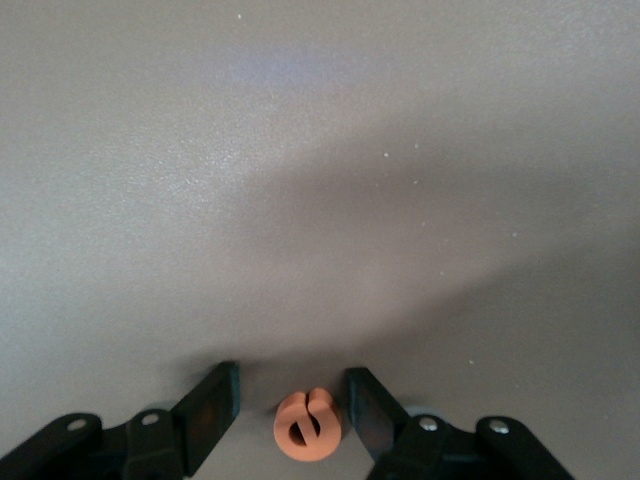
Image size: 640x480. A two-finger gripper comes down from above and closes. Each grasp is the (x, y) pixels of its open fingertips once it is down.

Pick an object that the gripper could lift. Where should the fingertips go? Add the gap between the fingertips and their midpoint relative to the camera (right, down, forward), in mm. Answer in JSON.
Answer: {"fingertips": [[249, 409], [369, 430]], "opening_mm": 47, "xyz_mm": [-5, 70, 150]}

